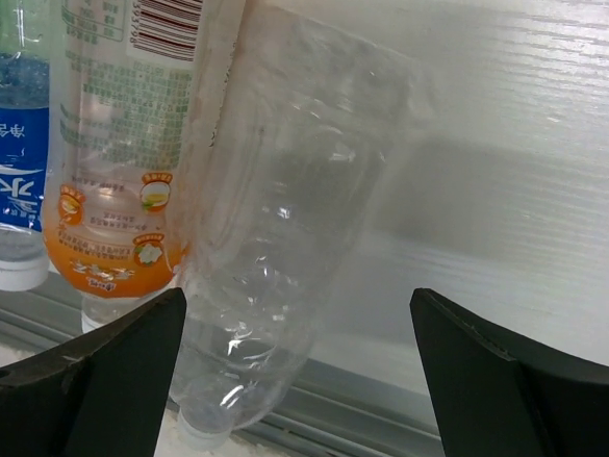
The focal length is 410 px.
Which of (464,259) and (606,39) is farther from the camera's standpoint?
(464,259)

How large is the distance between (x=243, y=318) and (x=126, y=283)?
0.07m

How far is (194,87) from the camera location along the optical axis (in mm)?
143

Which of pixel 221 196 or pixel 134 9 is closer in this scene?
pixel 134 9

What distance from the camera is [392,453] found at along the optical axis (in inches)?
8.84

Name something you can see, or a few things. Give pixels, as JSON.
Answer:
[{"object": "clear unlabelled bottle", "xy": [277, 242]}]

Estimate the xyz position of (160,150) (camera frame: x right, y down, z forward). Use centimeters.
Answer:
(-5.2, -2.8, 14.7)

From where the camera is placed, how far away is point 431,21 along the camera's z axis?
0.478ft

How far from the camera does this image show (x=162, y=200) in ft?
0.51

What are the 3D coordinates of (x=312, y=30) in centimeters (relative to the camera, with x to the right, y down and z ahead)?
(0.3, -7.7, 16.0)

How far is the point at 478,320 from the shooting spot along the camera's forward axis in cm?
10.9

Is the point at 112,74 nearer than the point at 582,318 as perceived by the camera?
Yes

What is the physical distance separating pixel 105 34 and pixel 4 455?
11.5 centimetres

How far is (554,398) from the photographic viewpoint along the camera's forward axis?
0.07 metres

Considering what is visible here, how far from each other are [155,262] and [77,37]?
85 millimetres

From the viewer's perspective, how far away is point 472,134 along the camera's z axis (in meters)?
0.15

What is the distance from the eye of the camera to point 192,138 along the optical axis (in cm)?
15.5

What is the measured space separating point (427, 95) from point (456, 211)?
0.05m
